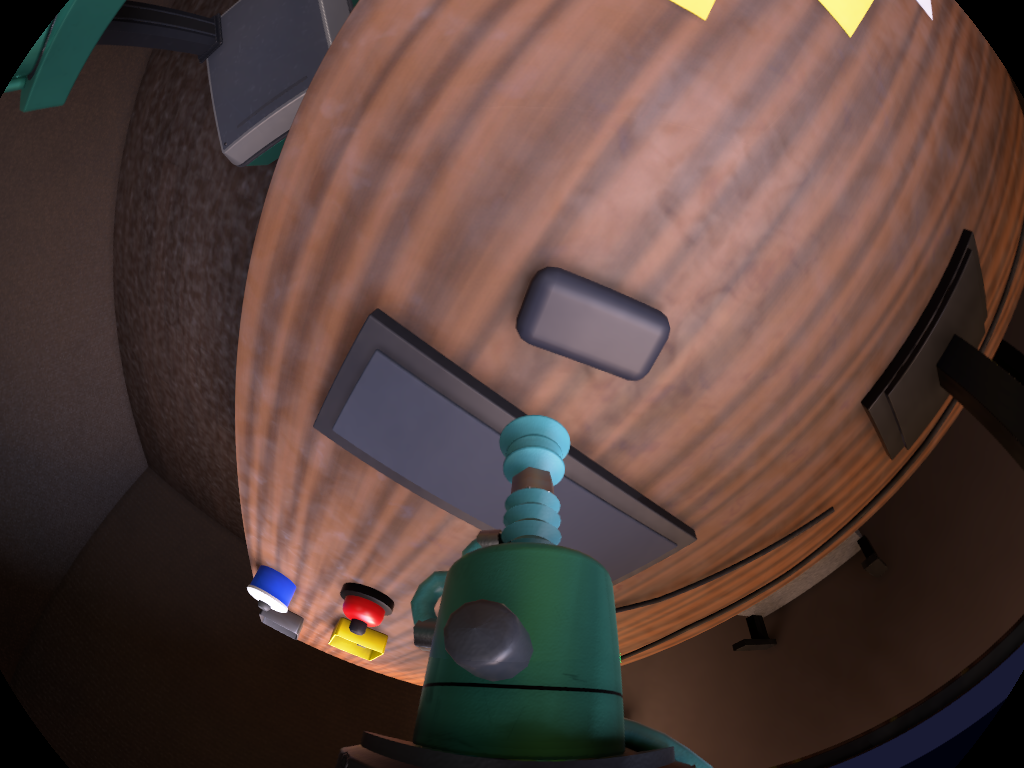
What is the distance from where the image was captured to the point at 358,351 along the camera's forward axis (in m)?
0.270

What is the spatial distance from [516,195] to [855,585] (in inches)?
68.53

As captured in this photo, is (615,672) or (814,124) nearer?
(615,672)

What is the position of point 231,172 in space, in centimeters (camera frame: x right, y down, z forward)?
(-98.4, -74.2, 80.2)

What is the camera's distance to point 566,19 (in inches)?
5.76

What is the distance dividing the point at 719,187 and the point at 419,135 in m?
0.218

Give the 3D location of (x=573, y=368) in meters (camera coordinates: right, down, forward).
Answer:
(0.050, -0.013, 0.284)

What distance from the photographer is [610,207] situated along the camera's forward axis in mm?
218

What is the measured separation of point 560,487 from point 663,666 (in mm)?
1939

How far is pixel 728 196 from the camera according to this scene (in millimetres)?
201

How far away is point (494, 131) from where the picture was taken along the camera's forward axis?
0.196m

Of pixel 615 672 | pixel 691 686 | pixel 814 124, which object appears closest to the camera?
pixel 615 672

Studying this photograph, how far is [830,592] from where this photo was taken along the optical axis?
2.780 feet

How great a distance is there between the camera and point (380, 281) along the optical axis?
0.257 meters

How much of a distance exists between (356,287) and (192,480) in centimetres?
279.7

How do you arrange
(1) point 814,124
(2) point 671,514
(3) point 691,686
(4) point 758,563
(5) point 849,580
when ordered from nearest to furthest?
1. (1) point 814,124
2. (2) point 671,514
3. (4) point 758,563
4. (5) point 849,580
5. (3) point 691,686

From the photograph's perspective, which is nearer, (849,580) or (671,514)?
(671,514)

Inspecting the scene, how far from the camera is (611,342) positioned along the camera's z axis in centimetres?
23.8

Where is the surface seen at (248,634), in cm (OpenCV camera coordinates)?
(-189.6, 180.2, 157.6)

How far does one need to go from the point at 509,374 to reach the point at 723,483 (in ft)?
0.907

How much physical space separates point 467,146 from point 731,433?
34.5 centimetres

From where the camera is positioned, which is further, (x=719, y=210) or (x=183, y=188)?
(x=183, y=188)

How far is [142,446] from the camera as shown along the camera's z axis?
171.2cm
